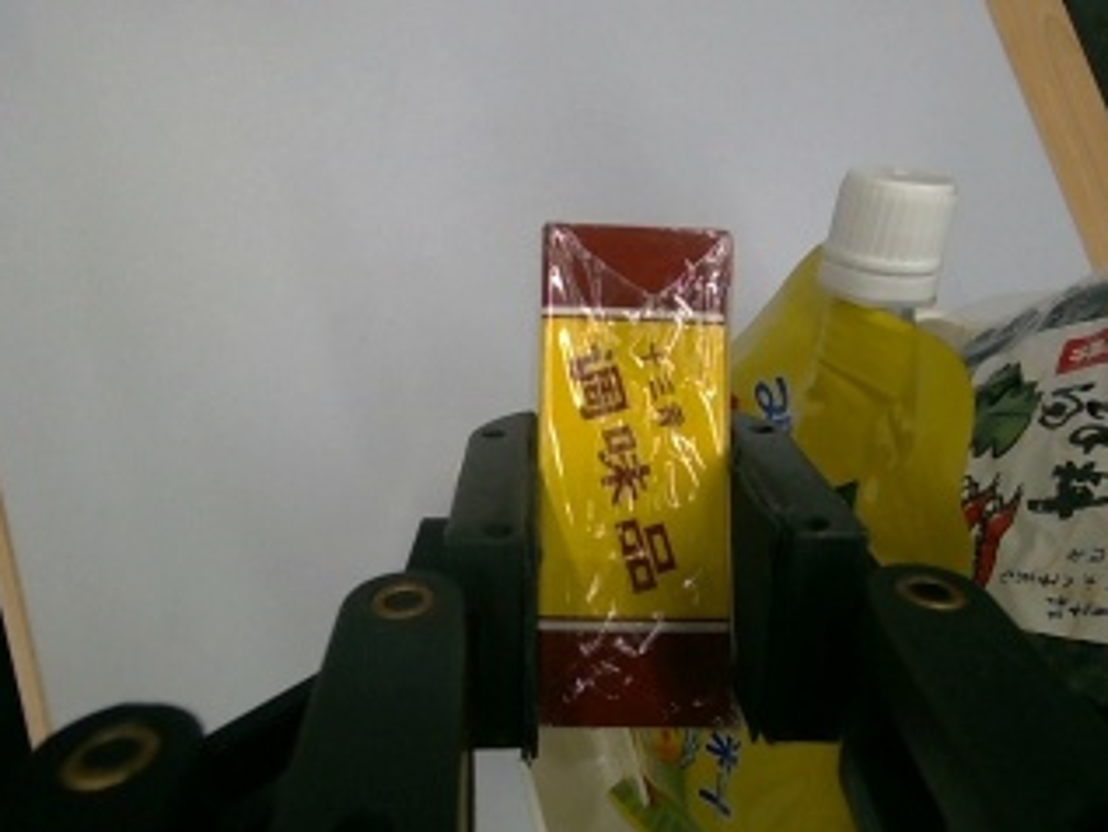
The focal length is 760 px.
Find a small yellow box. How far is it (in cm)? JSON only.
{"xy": [637, 438], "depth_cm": 9.3}
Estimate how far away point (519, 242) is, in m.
0.34
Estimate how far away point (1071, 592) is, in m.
0.19
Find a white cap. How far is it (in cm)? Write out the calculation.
Position in the image: (889, 228)
Edges: (872, 301), (900, 172)
Size in pixels = √((900 − 872)² + (301 − 172)²) = 132 px
Actual size ≈ 2.2 cm
Distance = focal length × actual size ÷ size in pixels = 760 × 2.2 ÷ 132 = 12.7 cm
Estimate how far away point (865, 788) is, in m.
0.07
